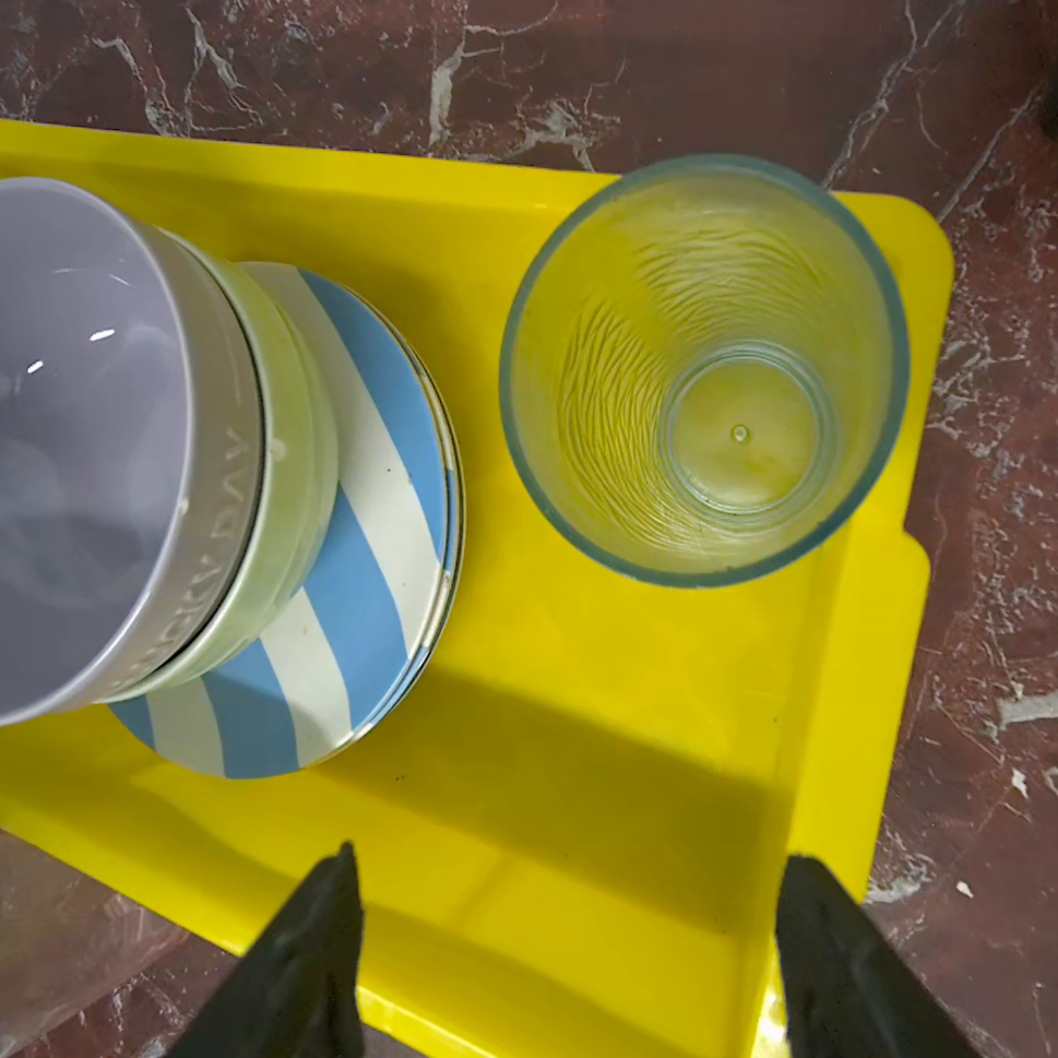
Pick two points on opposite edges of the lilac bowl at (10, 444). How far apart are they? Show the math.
True size ≈ 14.8 cm
Opposite edges: (11, 723), (66, 185)
Apparent size = √((66 - 11)² + (723 - 185)²) = 541 px
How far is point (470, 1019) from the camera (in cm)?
21.8
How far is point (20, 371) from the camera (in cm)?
26.9
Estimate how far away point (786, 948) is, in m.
0.092
